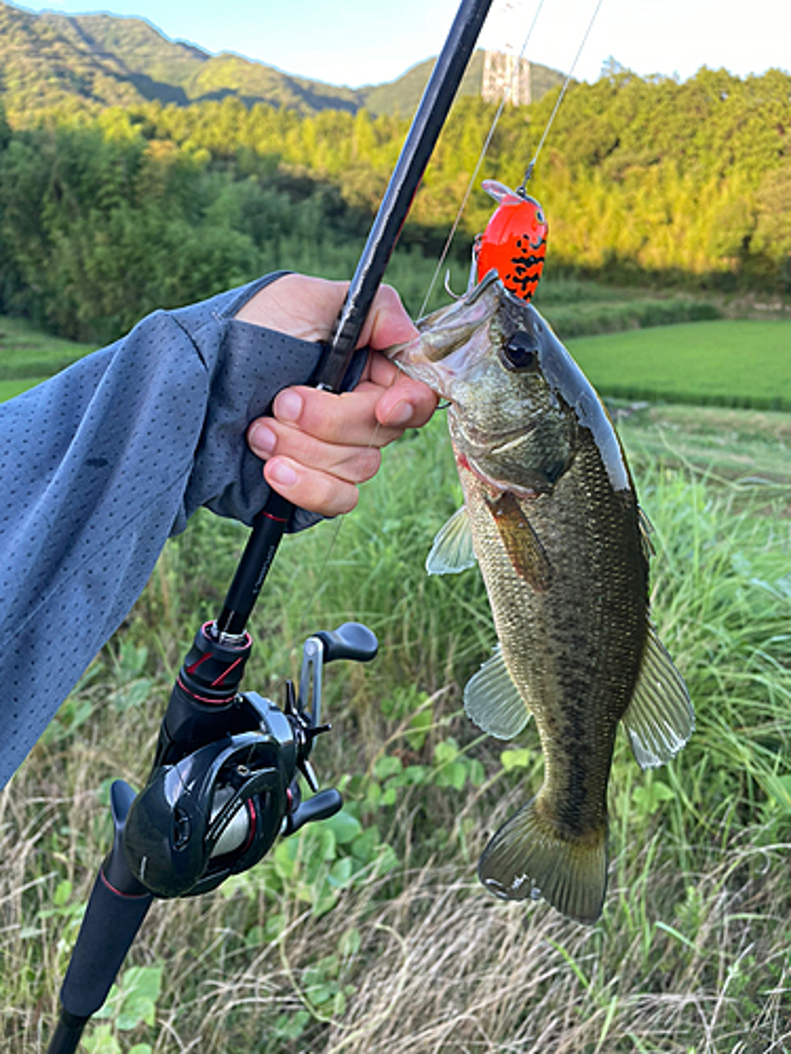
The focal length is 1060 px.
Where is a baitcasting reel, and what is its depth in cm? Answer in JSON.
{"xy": [230, 766], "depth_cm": 42.3}
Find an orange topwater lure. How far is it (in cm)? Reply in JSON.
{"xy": [513, 241], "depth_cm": 40.0}
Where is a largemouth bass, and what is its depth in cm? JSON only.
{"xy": [551, 582], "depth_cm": 43.3}
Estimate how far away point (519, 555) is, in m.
0.436
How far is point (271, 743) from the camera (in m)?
0.432
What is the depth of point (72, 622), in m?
0.409
